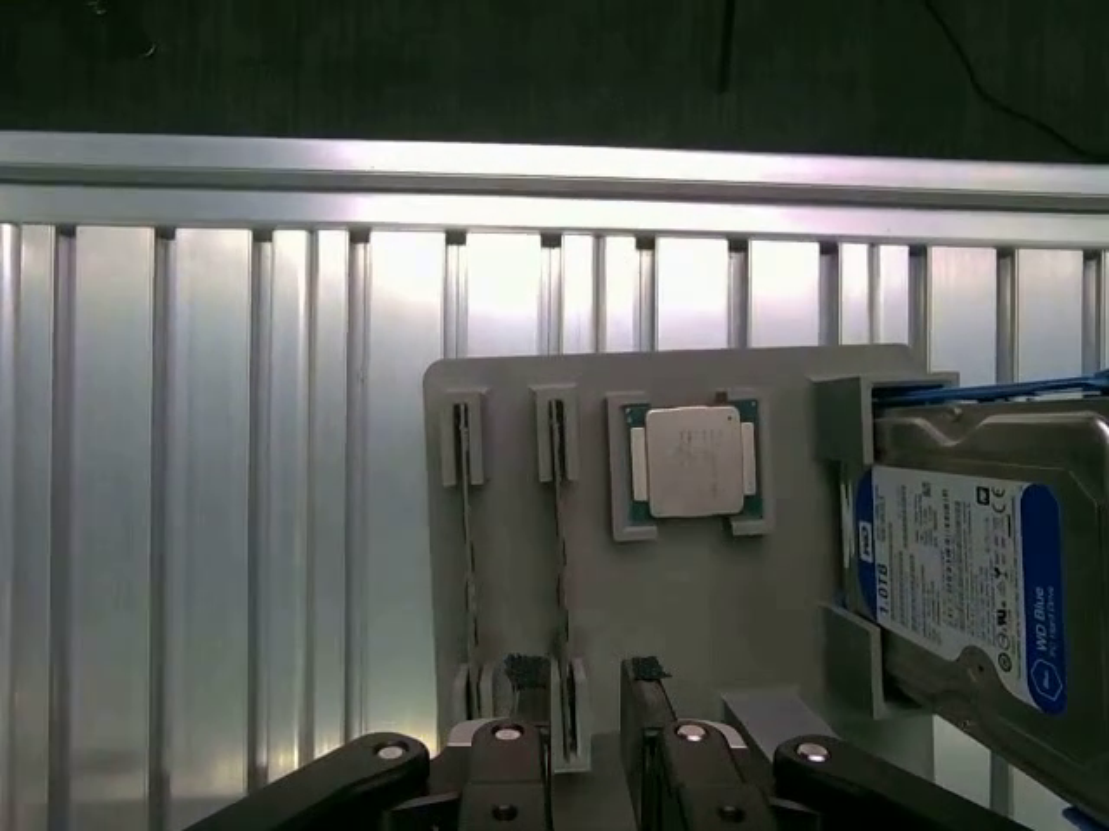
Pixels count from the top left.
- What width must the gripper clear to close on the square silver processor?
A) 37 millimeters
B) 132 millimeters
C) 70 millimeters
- A) 37 millimeters
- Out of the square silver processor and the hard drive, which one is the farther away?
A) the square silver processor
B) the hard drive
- A) the square silver processor
